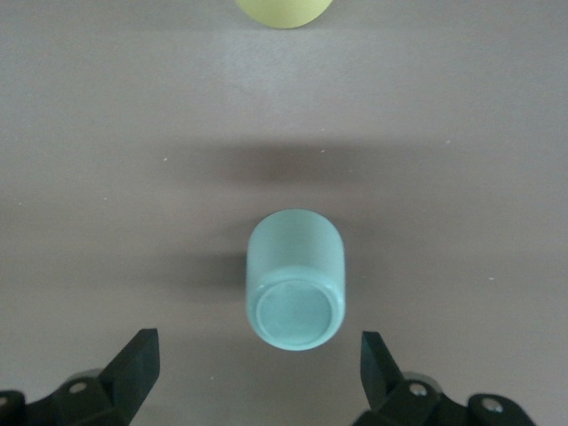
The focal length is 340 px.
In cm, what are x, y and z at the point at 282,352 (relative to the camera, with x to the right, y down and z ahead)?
(-0.3, 12.2, 30.1)

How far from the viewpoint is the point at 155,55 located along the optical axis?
23.1 cm

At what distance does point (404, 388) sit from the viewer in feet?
0.347

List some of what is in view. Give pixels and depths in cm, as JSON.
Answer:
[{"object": "green cup", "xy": [294, 276], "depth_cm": 18.7}]

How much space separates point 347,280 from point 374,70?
0.517 ft

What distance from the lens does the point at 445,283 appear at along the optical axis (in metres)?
0.276

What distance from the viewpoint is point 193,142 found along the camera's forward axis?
24.8cm

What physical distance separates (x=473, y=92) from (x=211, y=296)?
0.817 feet

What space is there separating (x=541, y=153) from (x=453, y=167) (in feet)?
0.203

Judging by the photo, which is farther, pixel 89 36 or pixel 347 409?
pixel 347 409

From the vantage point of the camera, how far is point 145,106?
0.791 feet

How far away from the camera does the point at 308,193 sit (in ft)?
0.845

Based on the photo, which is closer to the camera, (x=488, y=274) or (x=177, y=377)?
(x=488, y=274)

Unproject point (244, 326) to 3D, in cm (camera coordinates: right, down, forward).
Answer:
(-3.6, 9.6, 29.4)

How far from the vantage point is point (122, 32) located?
227 millimetres

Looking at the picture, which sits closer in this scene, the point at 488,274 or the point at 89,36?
the point at 89,36

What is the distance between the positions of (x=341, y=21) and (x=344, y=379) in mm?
288

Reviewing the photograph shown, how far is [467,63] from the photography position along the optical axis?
22.7cm
